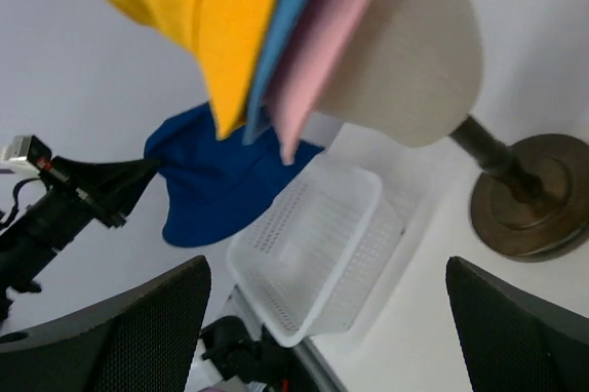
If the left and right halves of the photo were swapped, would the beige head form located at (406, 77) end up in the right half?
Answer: No.
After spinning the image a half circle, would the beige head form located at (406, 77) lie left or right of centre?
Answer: Left.
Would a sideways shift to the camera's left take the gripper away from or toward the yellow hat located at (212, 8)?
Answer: Toward.
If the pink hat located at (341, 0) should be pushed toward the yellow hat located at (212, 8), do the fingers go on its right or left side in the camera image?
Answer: Right.
